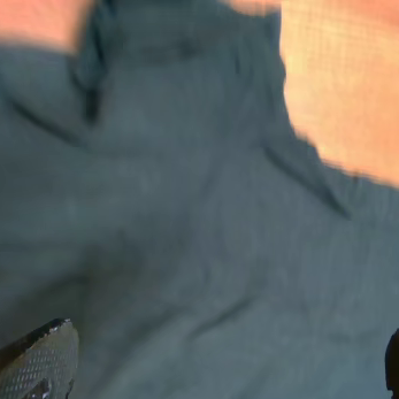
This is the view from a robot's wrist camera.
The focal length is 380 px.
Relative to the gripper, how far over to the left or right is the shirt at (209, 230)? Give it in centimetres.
My estimate is 1.8 cm left.
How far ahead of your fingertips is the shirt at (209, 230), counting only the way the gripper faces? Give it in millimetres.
That'd be 176 mm.
